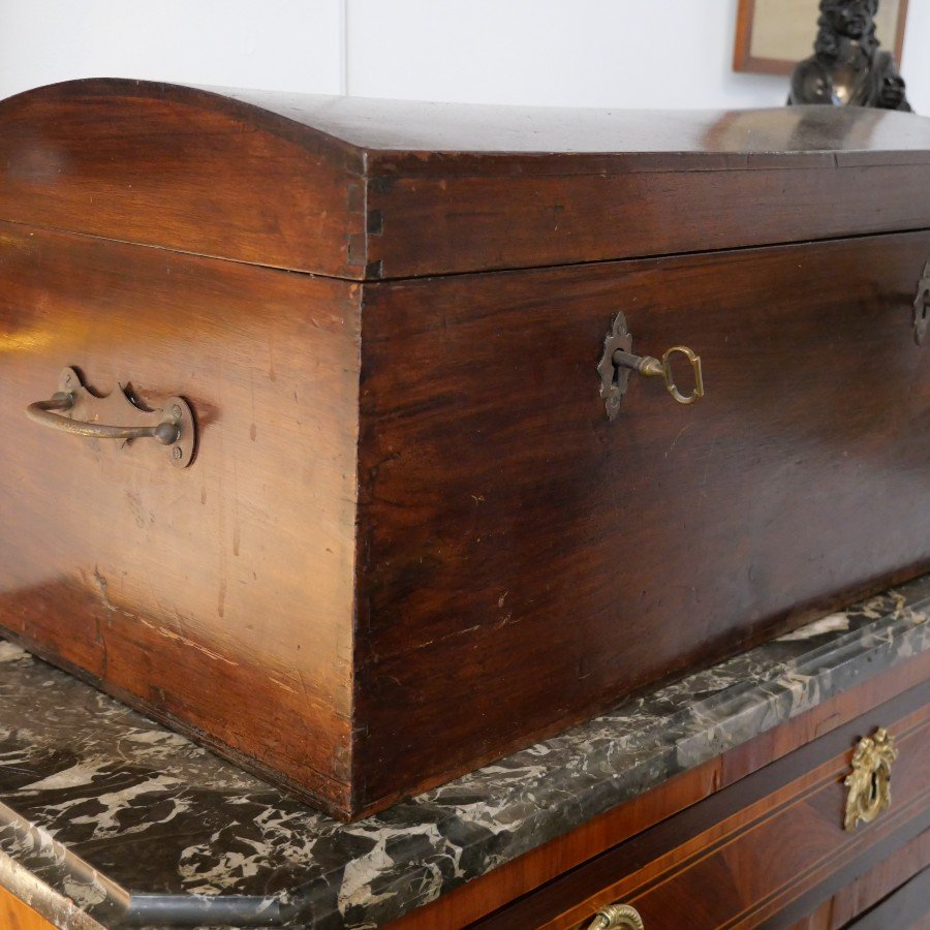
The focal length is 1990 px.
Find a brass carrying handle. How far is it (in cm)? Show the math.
Position in the image: (113, 409)
Opposite edges: (30, 403), (194, 435)
Size in pixels = sqrt((194 - 30)^2 + (435 - 403)^2) = 167 px
Actual size: about 10.5 cm
Distance = focal length * actual size / size in pixels = 1990 * 10.5 / 167 = 125.1 cm
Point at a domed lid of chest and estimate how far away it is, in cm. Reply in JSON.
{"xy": [465, 176], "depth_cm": 113.1}
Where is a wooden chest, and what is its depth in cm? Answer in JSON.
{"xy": [466, 401], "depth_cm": 116.9}
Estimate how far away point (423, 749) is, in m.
1.197
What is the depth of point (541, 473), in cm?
122.5
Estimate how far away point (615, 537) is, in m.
1.288
